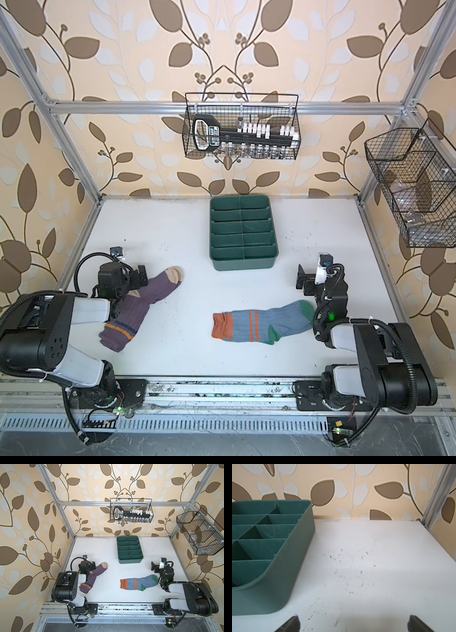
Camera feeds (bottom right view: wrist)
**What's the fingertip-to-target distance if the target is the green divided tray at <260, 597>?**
139 mm

